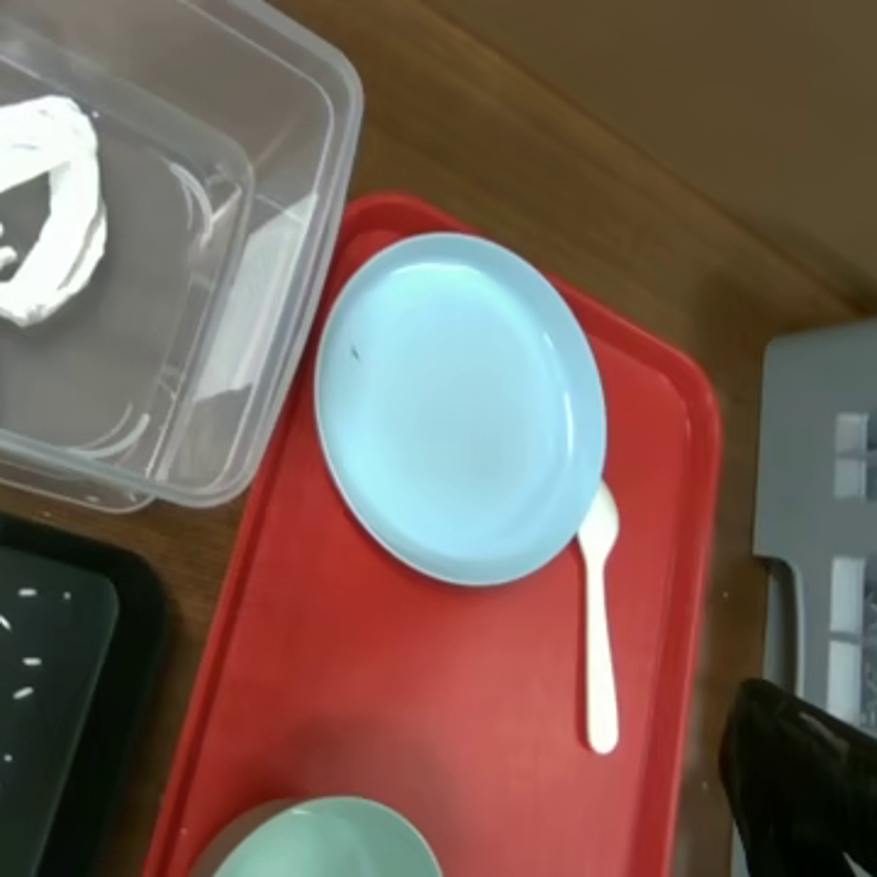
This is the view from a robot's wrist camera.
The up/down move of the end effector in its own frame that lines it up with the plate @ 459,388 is 0.091 m down.
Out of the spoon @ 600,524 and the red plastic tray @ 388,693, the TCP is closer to the red plastic tray.
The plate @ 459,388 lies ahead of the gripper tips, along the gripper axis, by 0.327 m.
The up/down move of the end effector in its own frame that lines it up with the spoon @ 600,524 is 0.174 m down.
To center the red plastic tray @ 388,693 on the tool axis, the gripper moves 0.022 m right and 0.208 m down.
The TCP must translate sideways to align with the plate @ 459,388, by 0.062 m right.
